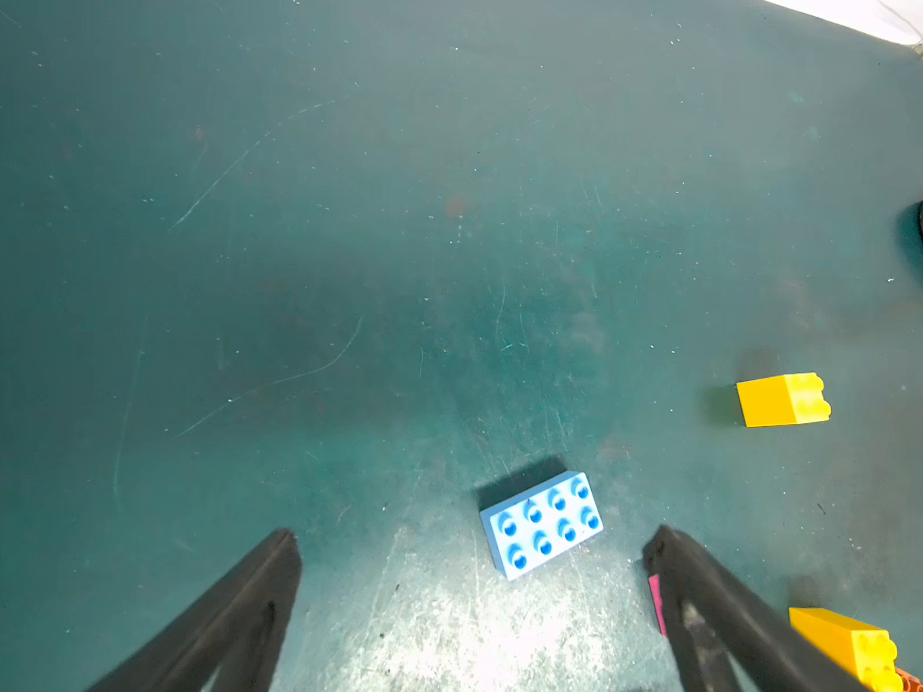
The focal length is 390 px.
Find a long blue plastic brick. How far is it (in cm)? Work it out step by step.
Location: (541, 522)
Endpoints: (490, 548), (593, 499)
Size in the image = sqrt((593 - 490)**2 + (548 - 499)**2) = 114 px
True size ~ 6.4 cm
Depth = focal length * true size / size in the image = 390 * 6.4 / 114 = 21.9 cm
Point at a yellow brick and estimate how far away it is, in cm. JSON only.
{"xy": [783, 399], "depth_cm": 26.4}
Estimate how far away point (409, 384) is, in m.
0.227
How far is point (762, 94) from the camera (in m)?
0.405
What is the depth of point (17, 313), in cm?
18.2
